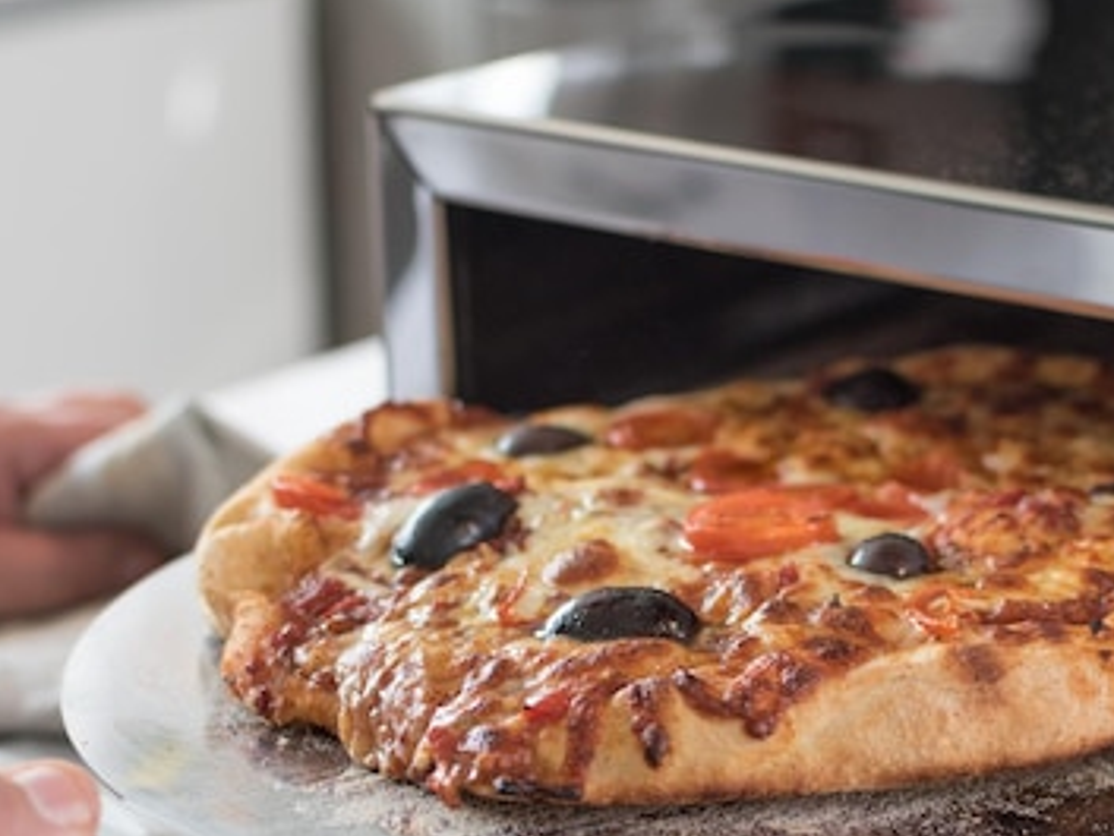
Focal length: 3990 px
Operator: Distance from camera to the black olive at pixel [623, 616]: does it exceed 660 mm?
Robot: yep
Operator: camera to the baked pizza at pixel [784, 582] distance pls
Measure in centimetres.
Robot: 85.3
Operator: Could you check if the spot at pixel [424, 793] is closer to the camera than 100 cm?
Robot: yep
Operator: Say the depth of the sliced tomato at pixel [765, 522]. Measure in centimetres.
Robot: 88.6
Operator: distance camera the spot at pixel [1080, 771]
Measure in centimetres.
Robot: 82.0
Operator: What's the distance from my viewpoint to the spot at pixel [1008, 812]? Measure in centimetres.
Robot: 80.1
